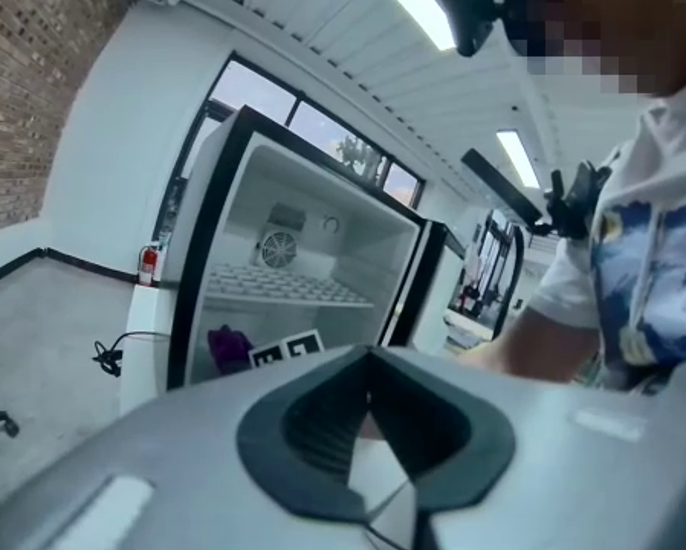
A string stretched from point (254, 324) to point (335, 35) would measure 240.5 cm.
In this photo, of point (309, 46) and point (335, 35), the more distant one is point (309, 46).
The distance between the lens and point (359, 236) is 55.7 cm.
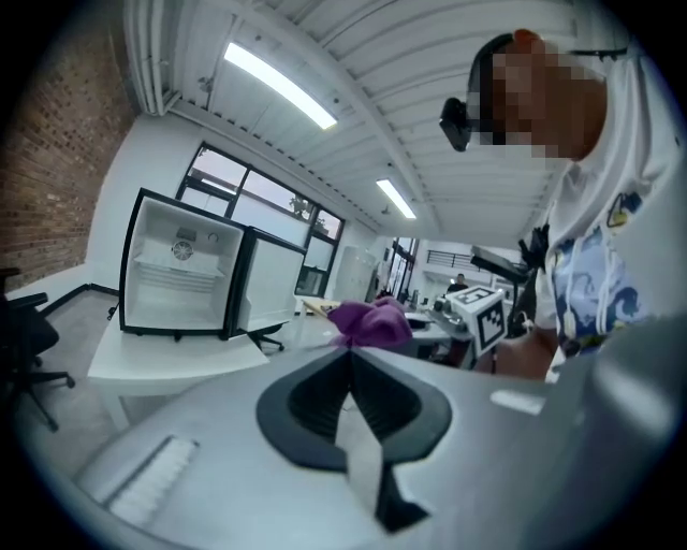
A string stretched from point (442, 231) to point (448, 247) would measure 61.9 cm.
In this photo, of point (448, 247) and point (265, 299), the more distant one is point (448, 247).
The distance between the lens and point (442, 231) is 324.8 cm.
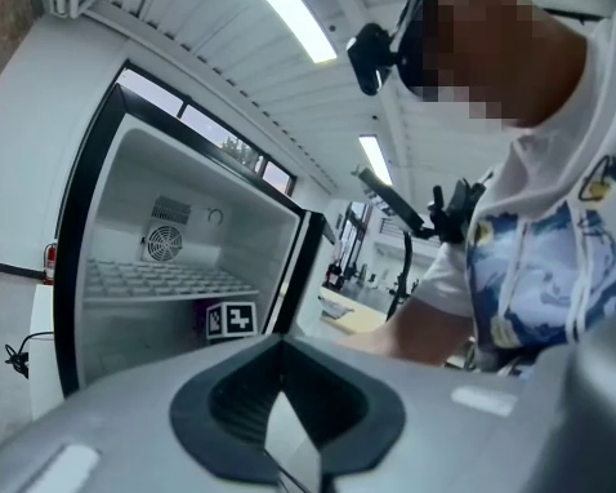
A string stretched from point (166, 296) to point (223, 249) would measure 27.9 cm.
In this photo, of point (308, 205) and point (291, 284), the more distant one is point (308, 205).
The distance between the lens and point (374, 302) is 410.7 cm.
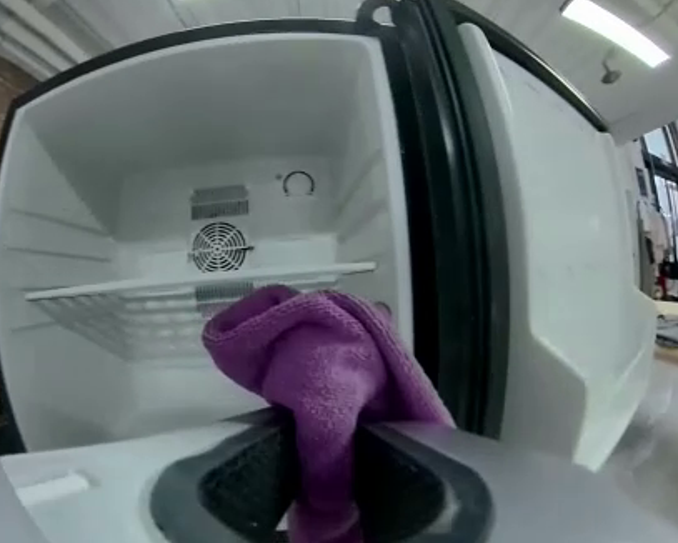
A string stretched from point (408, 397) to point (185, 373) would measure 36.7 cm.
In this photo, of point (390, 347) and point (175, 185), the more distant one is point (175, 185).
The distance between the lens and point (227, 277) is 18.5 cm.
